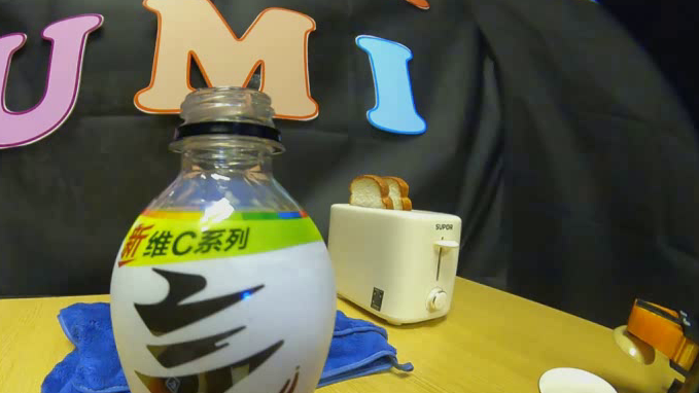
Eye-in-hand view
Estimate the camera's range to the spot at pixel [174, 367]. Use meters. 0.061 m
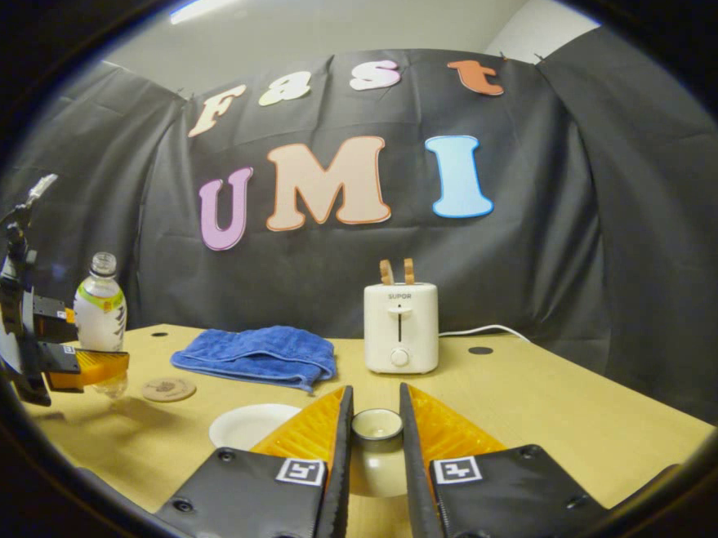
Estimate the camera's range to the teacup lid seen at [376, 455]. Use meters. 0.092 m
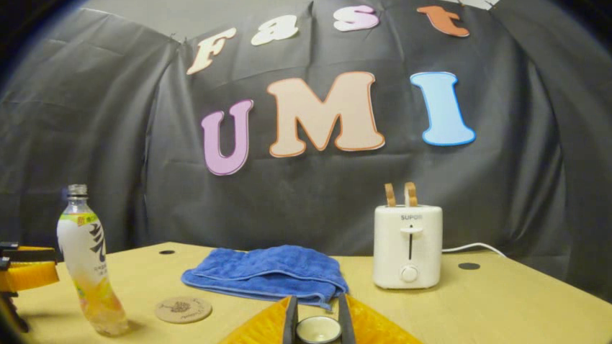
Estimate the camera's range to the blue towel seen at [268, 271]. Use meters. 0.394 m
